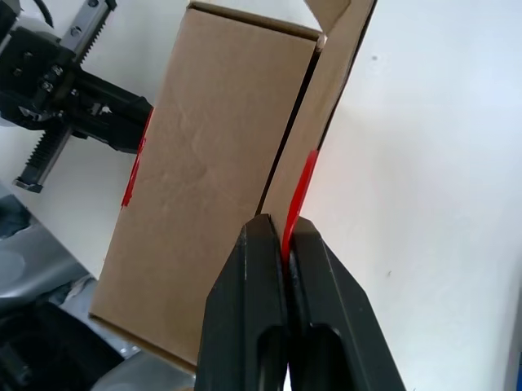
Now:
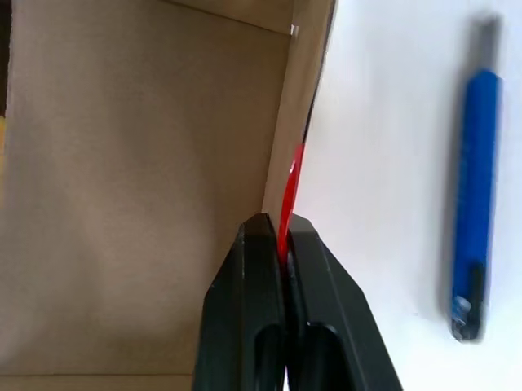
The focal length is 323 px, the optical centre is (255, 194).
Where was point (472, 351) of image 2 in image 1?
out of view
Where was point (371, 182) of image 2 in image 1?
[451, 311]
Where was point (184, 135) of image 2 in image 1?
hidden
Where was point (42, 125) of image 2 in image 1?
hidden
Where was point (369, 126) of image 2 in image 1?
[456, 267]
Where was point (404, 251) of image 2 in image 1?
[474, 372]
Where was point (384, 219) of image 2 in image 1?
[459, 342]
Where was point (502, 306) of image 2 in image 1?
out of view
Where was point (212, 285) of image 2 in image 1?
on the gripper
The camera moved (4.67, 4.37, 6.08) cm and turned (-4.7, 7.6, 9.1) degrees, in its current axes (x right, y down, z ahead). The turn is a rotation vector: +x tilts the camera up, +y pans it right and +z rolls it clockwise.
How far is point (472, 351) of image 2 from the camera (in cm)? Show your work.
In image 1: out of view, so can't triangulate
Estimated depth: about 15.4 cm
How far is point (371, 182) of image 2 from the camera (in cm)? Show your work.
In image 1: (451, 311)
Lens distortion: small
Corrected for the turn = (451, 311) rotated by (4.7, -7.6, -9.1) degrees = (405, 249)
Disparity in y = 249 - 182 = 67 px
Pixels from centre = 249 - 194 = 55 px
Depth = (focal length * move down - pixels from centre * move ahead) / disparity = (323 * 4.37 - 55 * 6.08) / 67 = (1411.51 - 334.4) / 67 = 1077.11 / 67 = 16.1 cm
